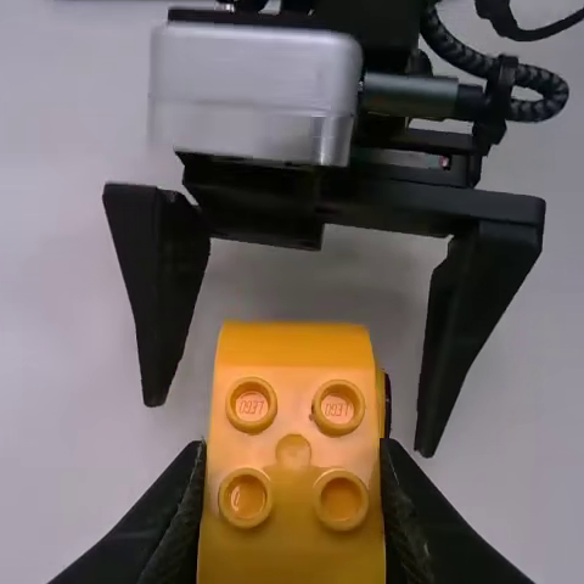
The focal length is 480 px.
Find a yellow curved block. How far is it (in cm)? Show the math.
Position in the image: (292, 516)
Opposite edges: (207, 453), (377, 453)
Span in pixels = 377 - 207 = 170 px
True span ~ 3.1 cm
Depth = focal length * true span / span in pixels = 480 * 3.1 / 170 = 8.8 cm
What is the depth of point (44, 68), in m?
0.357
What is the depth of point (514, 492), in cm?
17.9
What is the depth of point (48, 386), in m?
0.214
